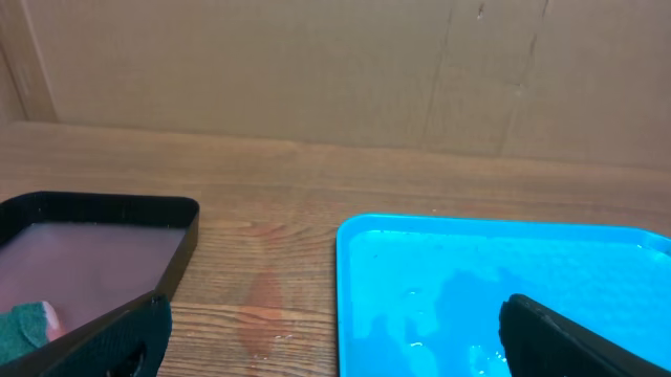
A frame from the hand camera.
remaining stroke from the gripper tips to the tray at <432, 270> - 0.20 m
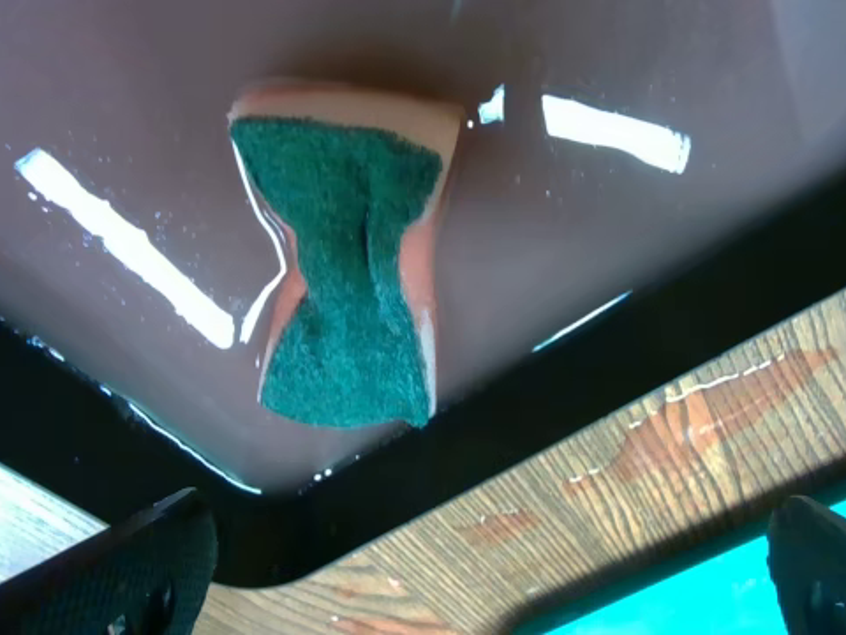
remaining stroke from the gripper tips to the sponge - 0.05 m
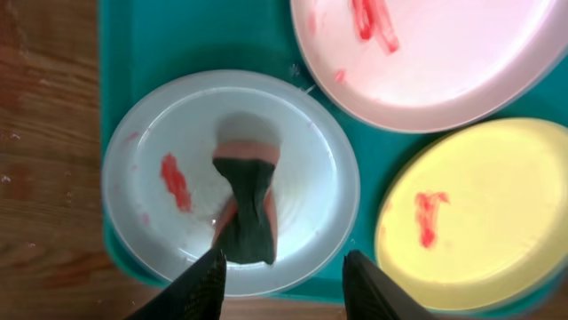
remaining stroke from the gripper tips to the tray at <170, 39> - 0.14 m
